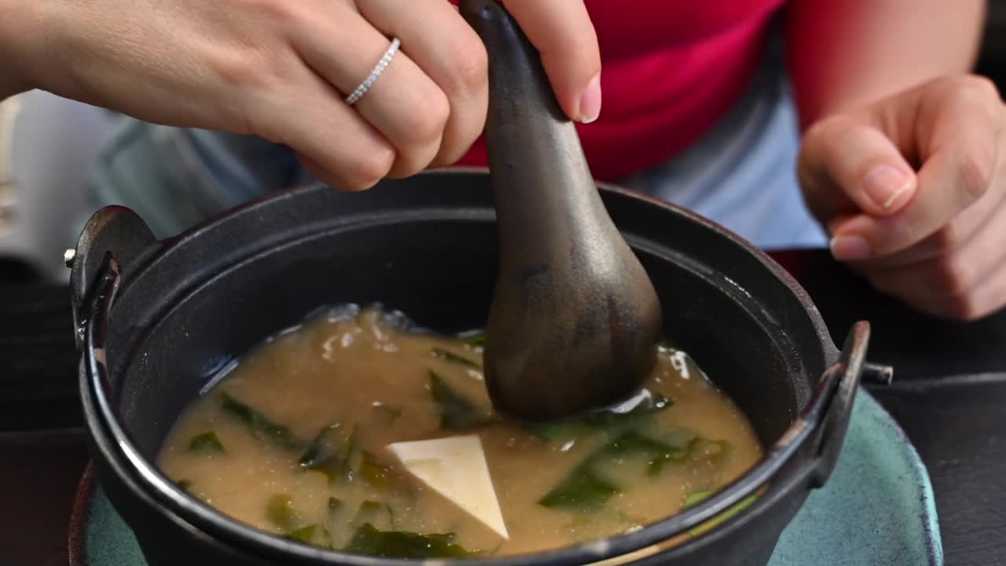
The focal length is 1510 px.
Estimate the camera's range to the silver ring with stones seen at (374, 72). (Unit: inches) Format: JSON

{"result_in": 14.0}

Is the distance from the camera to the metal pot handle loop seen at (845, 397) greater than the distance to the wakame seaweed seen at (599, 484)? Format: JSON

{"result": false}

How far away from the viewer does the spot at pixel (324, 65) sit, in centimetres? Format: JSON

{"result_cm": 35.6}

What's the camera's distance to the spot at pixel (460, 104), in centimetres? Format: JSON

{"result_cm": 36.6}

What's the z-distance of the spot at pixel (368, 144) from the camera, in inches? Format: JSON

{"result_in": 14.3}

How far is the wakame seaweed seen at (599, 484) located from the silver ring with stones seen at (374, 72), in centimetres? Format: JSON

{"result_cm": 11.4}

